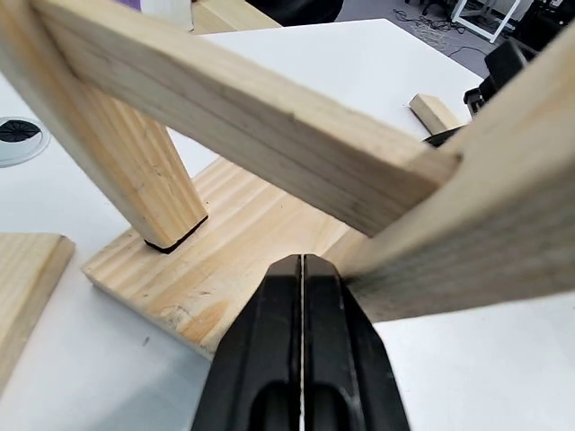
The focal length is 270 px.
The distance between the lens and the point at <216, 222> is 0.181 m.
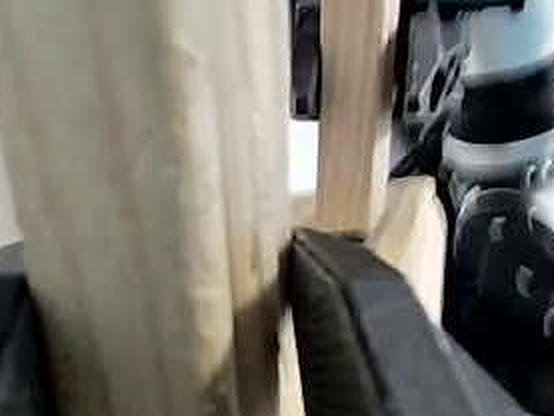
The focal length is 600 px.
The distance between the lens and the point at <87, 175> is 0.060 m.
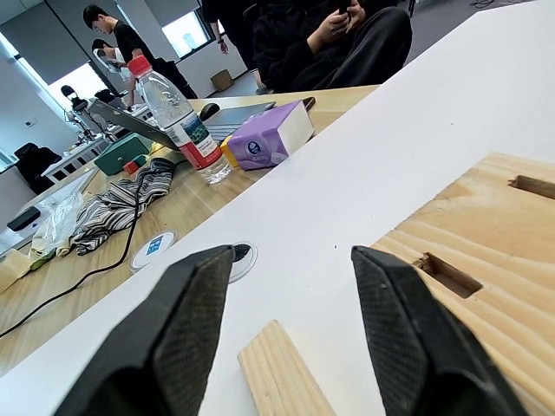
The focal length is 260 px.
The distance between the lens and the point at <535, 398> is 0.090 m.
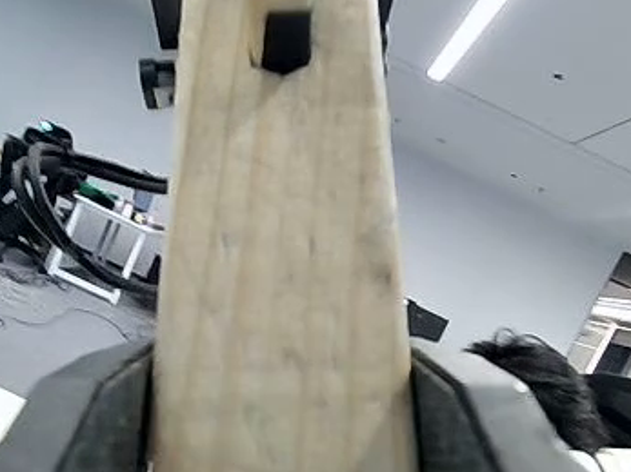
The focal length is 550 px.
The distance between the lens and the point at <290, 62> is 0.107 m.
